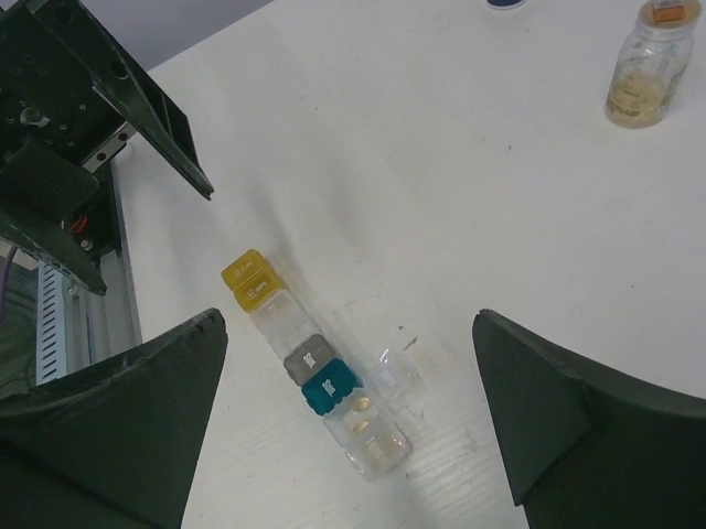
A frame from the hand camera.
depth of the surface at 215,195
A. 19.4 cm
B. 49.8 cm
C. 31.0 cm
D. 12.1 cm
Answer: B.
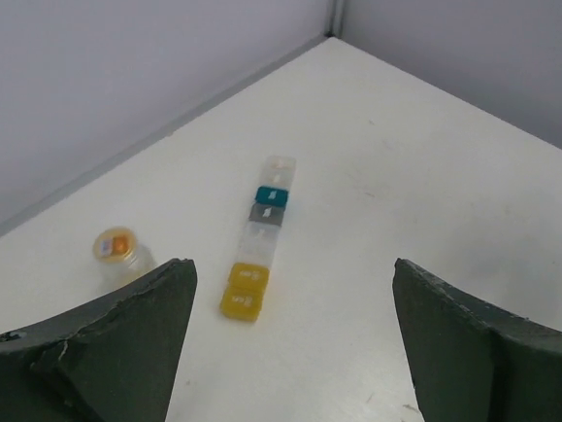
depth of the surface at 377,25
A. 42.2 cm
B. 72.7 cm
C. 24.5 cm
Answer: B.
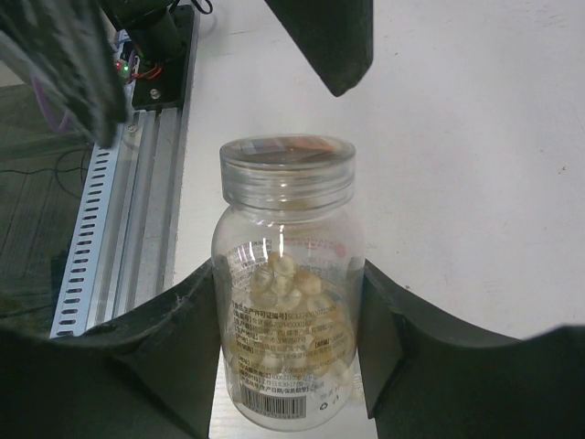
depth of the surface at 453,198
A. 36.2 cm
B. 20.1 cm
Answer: A.
